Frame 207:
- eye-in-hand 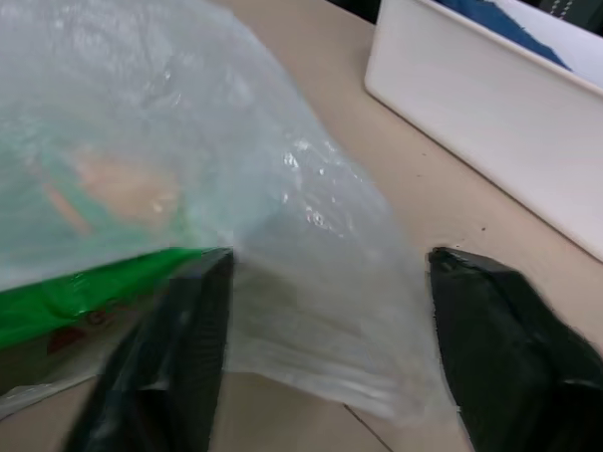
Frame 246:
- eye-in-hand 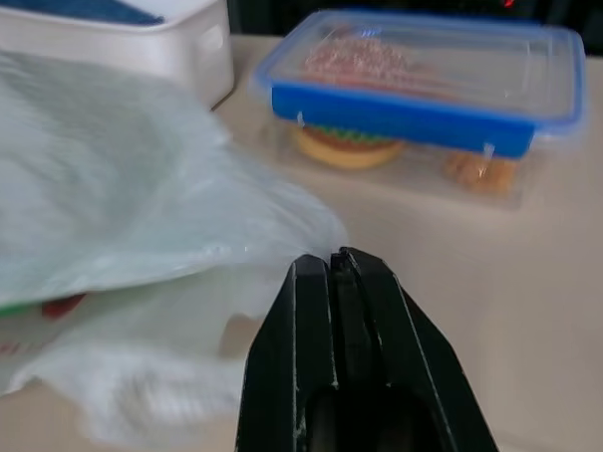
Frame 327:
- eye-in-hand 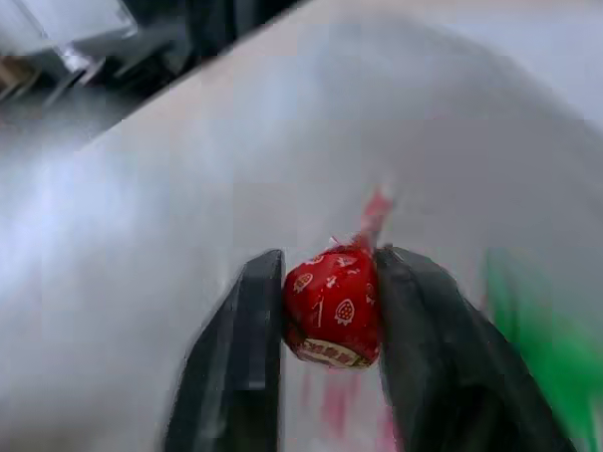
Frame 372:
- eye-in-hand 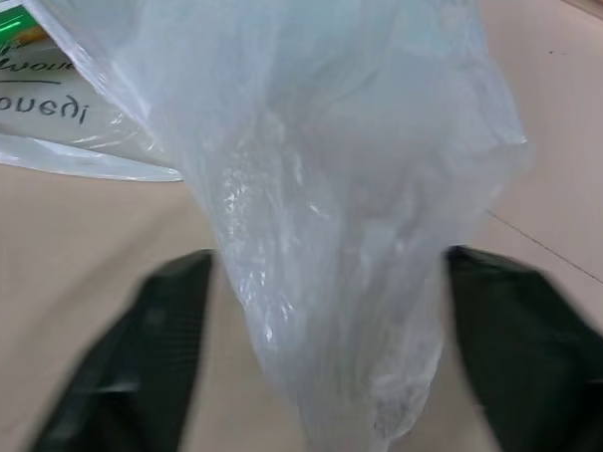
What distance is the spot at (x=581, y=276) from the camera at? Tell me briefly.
Maybe 12.9 centimetres.
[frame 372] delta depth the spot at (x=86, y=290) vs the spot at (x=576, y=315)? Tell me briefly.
By about 4.9 centimetres.
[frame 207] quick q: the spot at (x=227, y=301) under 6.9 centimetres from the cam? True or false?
False.
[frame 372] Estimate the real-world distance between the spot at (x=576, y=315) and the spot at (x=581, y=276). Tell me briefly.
About 7.6 centimetres apart.
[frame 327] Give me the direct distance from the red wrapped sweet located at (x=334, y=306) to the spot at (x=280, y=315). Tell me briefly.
Roughly 1.2 centimetres in a straight line.
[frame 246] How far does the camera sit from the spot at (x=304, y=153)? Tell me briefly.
Close to 33.1 centimetres.
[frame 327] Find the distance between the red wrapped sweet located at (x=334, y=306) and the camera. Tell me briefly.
About 8.1 centimetres from the camera.
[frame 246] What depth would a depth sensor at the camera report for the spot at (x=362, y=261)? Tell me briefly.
Approximately 8.1 centimetres.
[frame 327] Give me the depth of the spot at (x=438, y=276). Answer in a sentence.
The camera is 7.7 centimetres from the spot at (x=438, y=276).
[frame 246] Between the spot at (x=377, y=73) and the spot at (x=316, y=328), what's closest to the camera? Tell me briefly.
Looks like the spot at (x=316, y=328).
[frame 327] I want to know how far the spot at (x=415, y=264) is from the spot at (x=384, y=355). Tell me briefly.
Just about 2.1 centimetres.
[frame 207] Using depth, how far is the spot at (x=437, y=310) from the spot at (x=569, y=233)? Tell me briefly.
Around 19.7 centimetres.
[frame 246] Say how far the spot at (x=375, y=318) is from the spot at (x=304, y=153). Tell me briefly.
Close to 27.7 centimetres.
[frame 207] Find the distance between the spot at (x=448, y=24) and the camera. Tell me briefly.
Roughly 25.3 centimetres.
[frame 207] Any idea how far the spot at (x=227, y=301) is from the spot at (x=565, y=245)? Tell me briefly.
23.4 centimetres
